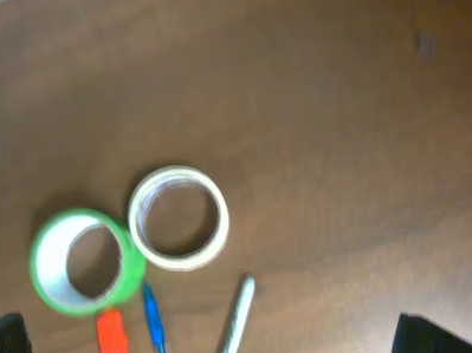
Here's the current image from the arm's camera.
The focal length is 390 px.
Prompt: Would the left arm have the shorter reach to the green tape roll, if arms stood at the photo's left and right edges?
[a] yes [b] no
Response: a

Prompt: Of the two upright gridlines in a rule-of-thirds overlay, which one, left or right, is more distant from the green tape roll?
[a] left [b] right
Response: b

